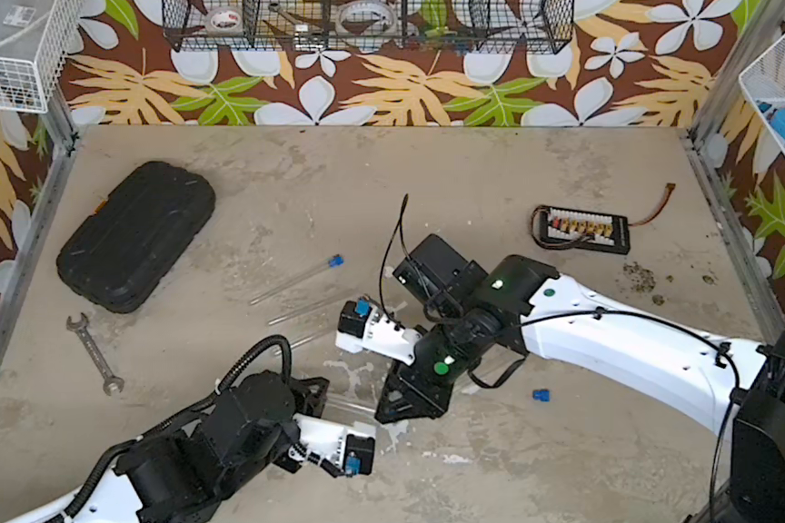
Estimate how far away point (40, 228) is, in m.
1.14
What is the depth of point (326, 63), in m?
1.16
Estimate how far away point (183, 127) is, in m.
1.26
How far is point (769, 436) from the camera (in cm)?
43.4
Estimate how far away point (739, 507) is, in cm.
48.9
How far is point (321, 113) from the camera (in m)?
1.25
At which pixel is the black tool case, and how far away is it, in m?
(137, 236), 1.005 m
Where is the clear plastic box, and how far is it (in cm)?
(5, 13), 87.5 cm
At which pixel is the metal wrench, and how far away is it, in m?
(113, 385), 0.924 m
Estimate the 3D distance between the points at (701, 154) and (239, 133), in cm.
87.7
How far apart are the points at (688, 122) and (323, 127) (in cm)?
68.9
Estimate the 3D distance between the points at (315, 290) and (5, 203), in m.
0.53
